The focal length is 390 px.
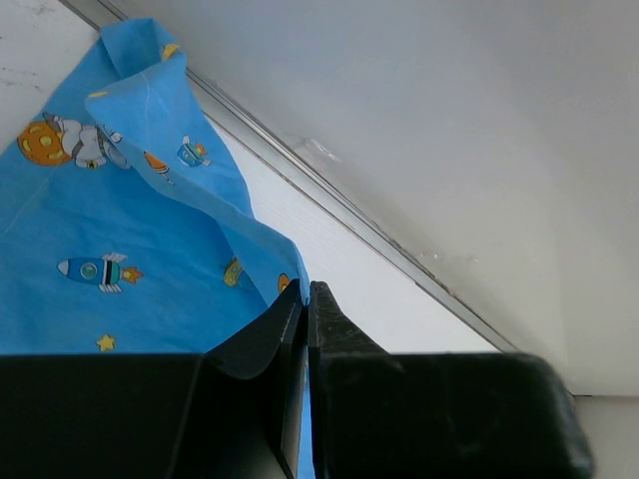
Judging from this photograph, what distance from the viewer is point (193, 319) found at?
0.314 meters

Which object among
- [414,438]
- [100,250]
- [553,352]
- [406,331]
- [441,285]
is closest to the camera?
[414,438]

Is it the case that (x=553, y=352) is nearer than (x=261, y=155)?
No

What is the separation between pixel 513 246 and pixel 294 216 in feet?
0.867

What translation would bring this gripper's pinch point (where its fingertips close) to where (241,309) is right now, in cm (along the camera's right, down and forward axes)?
(-6.4, 3.9, 18.6)

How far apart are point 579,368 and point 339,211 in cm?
57.2

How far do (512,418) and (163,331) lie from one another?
1.005ft

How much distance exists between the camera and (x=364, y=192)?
46.2 cm

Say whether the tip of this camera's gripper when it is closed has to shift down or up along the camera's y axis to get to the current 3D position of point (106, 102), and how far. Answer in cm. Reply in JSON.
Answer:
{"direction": "up", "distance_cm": 11.3}

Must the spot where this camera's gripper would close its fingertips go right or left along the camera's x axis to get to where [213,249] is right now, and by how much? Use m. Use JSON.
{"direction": "left", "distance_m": 0.086}

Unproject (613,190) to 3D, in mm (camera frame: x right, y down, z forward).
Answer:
(264, -50, 350)

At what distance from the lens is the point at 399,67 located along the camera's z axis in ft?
1.024

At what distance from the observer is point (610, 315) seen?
1.723 feet

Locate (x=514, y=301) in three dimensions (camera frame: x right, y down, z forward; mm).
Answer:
(283, 83, 571)

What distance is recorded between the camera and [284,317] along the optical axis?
10.2 centimetres

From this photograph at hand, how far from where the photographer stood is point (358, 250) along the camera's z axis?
0.467 metres

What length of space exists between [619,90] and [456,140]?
12.1 centimetres

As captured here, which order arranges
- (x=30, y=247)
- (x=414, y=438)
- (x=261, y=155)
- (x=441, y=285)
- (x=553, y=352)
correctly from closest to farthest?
1. (x=414, y=438)
2. (x=30, y=247)
3. (x=261, y=155)
4. (x=441, y=285)
5. (x=553, y=352)

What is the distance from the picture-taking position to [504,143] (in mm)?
343

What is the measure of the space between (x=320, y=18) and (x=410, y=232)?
0.926 feet

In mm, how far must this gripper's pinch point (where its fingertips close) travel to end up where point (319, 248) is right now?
277

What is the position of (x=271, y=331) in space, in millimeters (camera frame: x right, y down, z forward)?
(-12, 20, 92)

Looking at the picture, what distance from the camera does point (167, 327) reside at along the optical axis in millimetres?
301

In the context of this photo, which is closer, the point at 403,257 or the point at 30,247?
the point at 30,247

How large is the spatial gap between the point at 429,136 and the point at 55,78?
12.20 inches

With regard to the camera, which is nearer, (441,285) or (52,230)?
(52,230)

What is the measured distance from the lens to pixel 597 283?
0.473 meters
